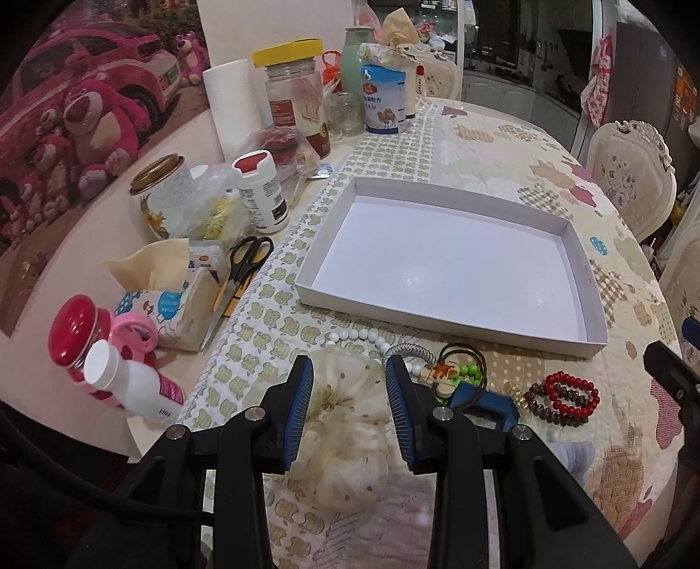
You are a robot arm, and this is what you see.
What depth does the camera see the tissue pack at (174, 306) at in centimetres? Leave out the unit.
23.8

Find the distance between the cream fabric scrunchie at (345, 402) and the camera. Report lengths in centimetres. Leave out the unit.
19.2

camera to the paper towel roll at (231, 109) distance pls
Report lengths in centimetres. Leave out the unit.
34.0

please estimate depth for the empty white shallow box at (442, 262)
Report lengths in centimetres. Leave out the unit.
29.6

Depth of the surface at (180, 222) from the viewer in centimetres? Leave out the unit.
27.8

